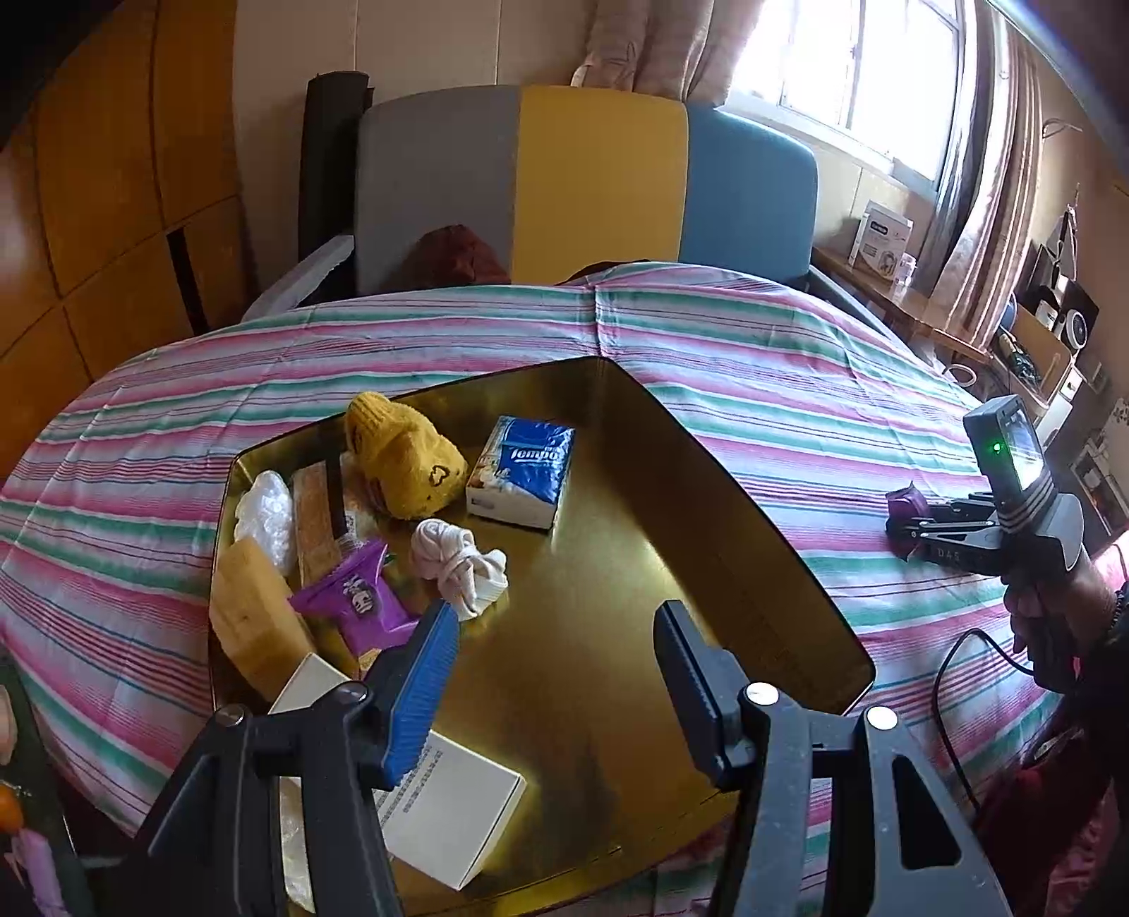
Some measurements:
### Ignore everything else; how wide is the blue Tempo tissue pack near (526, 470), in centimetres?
Somewhere near 5.4 centimetres.

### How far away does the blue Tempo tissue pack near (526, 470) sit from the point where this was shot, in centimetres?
I'd estimate 24.7 centimetres.

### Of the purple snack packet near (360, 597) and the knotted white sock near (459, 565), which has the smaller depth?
It's the purple snack packet.

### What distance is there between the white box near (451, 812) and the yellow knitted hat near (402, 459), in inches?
Looks like 6.6 inches.

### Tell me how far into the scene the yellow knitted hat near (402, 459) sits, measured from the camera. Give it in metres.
Around 0.217 metres.

